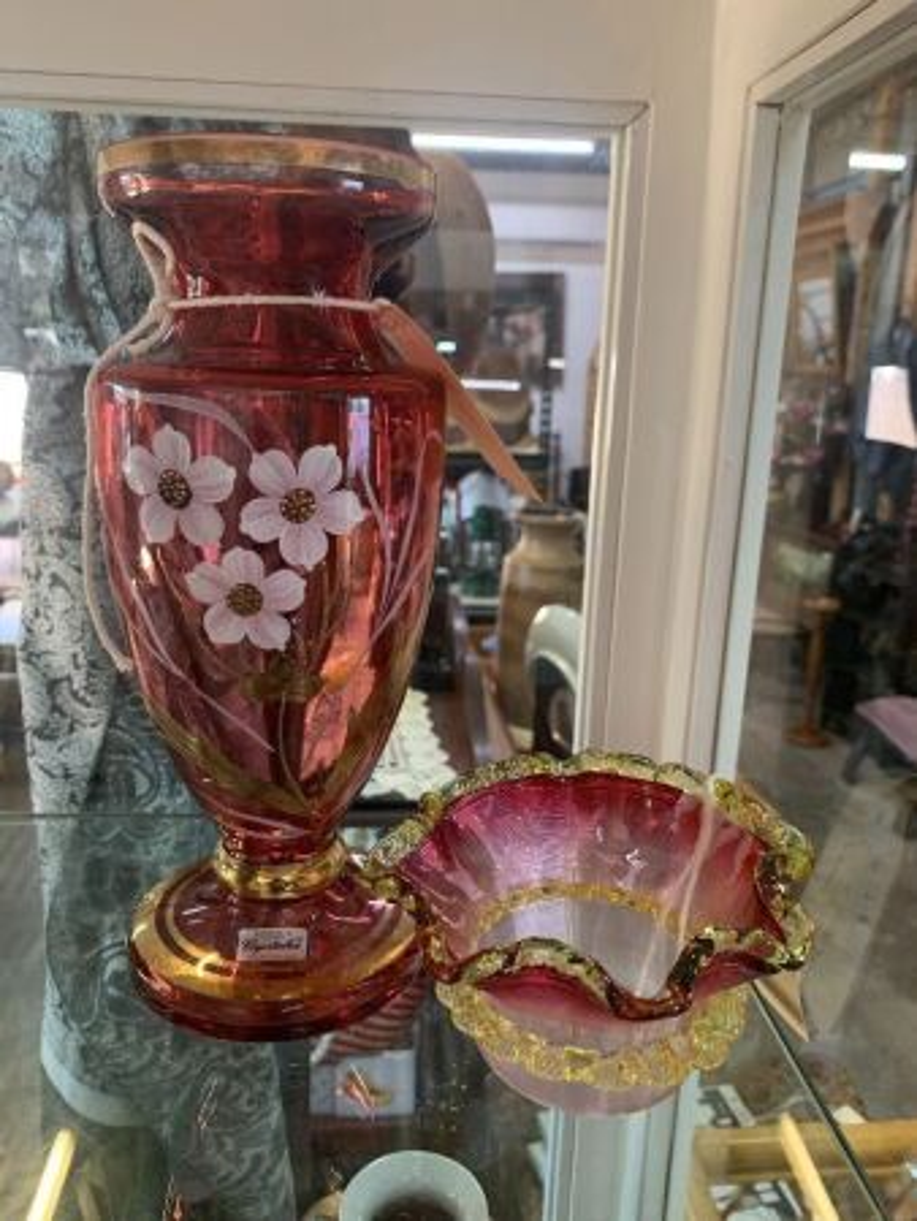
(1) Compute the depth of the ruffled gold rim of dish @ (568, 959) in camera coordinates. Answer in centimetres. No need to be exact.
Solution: 46
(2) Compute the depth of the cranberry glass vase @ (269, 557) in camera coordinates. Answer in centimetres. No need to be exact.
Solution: 53
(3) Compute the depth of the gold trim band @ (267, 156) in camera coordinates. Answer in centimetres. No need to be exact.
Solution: 50
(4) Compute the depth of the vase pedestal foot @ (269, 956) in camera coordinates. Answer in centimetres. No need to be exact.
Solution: 58
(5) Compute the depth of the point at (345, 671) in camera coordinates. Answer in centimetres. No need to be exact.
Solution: 56
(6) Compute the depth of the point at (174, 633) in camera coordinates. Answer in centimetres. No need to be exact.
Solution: 55
